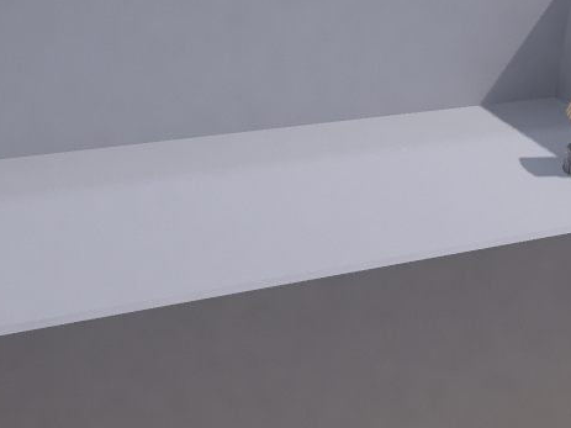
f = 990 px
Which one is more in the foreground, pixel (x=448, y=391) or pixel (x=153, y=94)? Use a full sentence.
Looking at pixel (x=448, y=391) and pixel (x=153, y=94), the camera sits closer to pixel (x=448, y=391).
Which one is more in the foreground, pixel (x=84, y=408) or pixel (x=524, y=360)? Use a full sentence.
Between pixel (x=84, y=408) and pixel (x=524, y=360), the lens is nearest to pixel (x=84, y=408).
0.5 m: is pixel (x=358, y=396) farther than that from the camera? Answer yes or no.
no
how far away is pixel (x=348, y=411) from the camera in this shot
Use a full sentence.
In camera coordinates, pixel (x=348, y=411) has a depth of 0.375 m.
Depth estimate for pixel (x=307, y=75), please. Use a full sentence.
Seen from the camera, pixel (x=307, y=75) lies at a depth of 0.759 m.
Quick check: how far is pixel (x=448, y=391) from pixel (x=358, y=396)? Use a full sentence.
Measured point to point, pixel (x=448, y=391) and pixel (x=358, y=396) are 0.041 m apart.
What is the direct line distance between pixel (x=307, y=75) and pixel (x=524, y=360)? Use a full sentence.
The direct distance between pixel (x=307, y=75) and pixel (x=524, y=360) works out to 0.402 m.
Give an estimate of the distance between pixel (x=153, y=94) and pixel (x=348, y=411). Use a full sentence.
Taking depth into account, pixel (x=153, y=94) and pixel (x=348, y=411) are 0.397 m apart.
